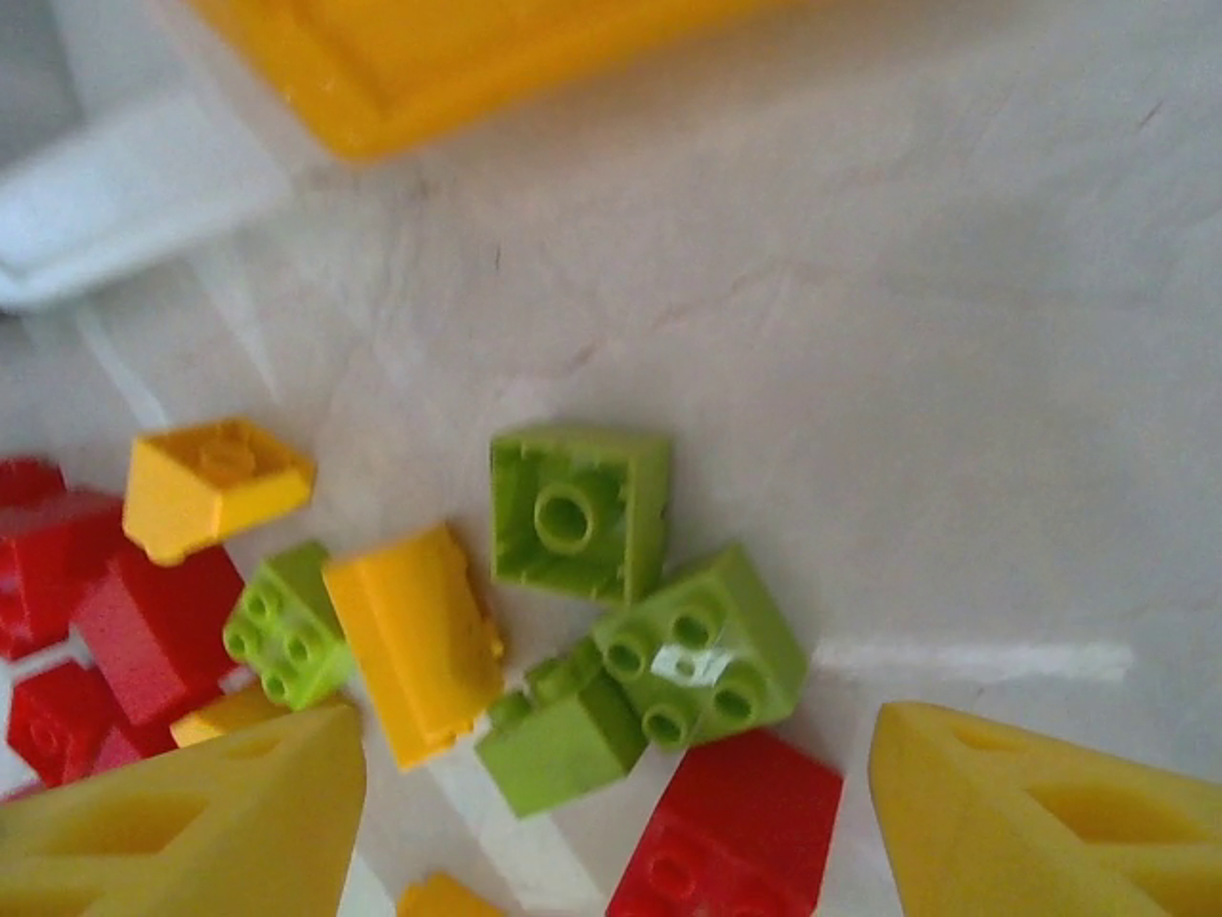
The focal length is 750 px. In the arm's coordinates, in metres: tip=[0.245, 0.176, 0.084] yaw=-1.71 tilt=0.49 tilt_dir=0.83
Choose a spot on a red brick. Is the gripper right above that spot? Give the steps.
Red brick: at (736, 841)
Going straight down, the gripper lands at: (726, 599)
Gap right in the picture ≈ 0.006 m
Gap up in the picture ≈ -0.042 m
Picture right, in the arm's axes = (cos(yaw), sin(yaw)) = (cos(-1.71), sin(-1.71)) = (-0.139, -0.990)
Picture up, in the arm's axes = (-sin(yaw), cos(yaw)) = (0.990, -0.139)
Move = gap right * picture right + gap up * picture up = 0.006 * (-0.139, -0.990) + (-0.042) * (0.990, -0.139) = (-0.042, 0.000) m
Goal = tip + move = (0.245, 0.176) + (-0.042, 0.000) = (0.203, 0.176) m
Distance to move = sqrt((-0.042)^2 + 0.000^2) = 0.042 m
Lined up (within 0.02 m)? 0.042 >= 0.02, so no
